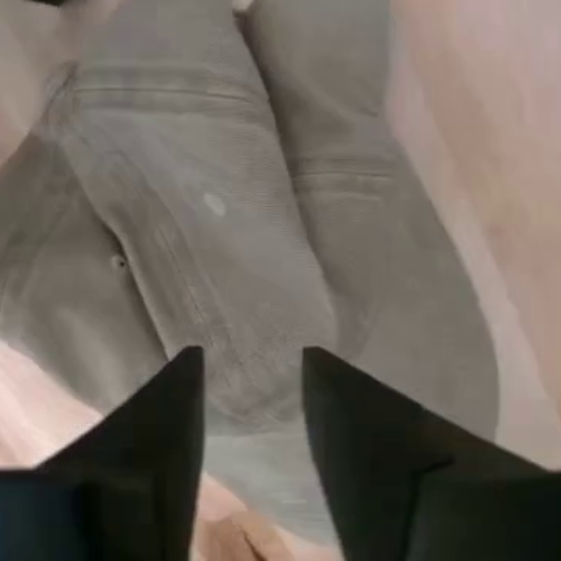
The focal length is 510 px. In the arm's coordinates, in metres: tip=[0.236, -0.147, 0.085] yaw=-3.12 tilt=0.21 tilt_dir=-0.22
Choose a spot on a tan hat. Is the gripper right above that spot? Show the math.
Tan hat: pixel (223, 234)
Where the gripper would land: (284, 279)
Gap right in the image ≈ -0.022 m
Gap up in the image ≈ 0.015 m
Image right, in the arm's axes = (cos(yaw), sin(yaw)) = (cos(-3.12), sin(-3.12)) = (-1.000, -0.022)
Image up, in the arm's axes = (-sin(yaw), cos(yaw)) = (0.022, -1.000)
Move = gap right * image right + gap up * image up = -0.022 * (-1.000, -0.022) + 0.015 * (0.022, -1.000) = (0.022, -0.015) m
New position = tip + move = (0.236, -0.147) + (0.022, -0.015) = (0.258, -0.162) m
Distance to move = sqrt(0.022^2 + (-0.015)^2) = 0.027 m
Lined up (within 0.02 m)? 0.027 >= 0.02, so no
